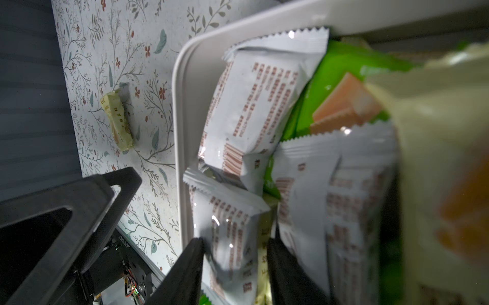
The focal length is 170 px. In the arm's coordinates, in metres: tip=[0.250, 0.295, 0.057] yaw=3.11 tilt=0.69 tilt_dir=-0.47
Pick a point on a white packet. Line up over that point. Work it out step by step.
White packet: at (227, 232)
Spot straight below the gripper: (237, 246)
Gap right in the image ≈ 0.005 m (measured parallel to the ground, though from here the point appears left of the landing spot)
Gap up in the image ≈ 0.019 m
Image right, in the arm's axes = (cos(yaw), sin(yaw)) = (cos(3.11), sin(3.11)) = (-1.000, 0.032)
Image up, in the arm's axes = (-sin(yaw), cos(yaw)) = (-0.032, -1.000)
Move = gap right · image right + gap up · image up = 0.005 · (-1.000, 0.032) + 0.019 · (-0.032, -1.000) = (-0.006, -0.019) m
New position = tip + move = (0.250, 0.295) + (-0.006, -0.019) = (0.244, 0.276) m
Length of the move = √((-0.006)² + (-0.019)²) = 0.01992 m
Lined up to begin with (within 0.02 m)? 0.01992 < 0.02, so yes
